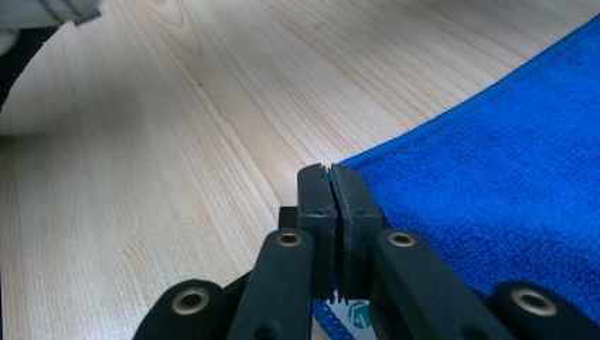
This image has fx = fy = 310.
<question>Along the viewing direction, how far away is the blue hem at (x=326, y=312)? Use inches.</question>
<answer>3.4 in</answer>
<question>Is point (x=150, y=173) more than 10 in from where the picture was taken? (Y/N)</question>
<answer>N</answer>
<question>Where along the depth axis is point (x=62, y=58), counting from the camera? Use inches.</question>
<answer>8.4 in</answer>
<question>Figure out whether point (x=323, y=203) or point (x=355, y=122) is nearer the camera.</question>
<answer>point (x=323, y=203)</answer>
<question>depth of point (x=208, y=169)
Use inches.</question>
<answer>5.8 in</answer>
